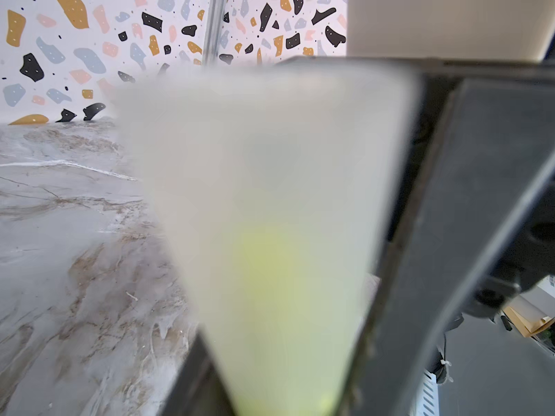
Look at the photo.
distance camera to the point at (158, 35): 0.620 m
distance camera to the point at (175, 24): 0.640 m
distance camera to the point at (135, 392): 0.241 m
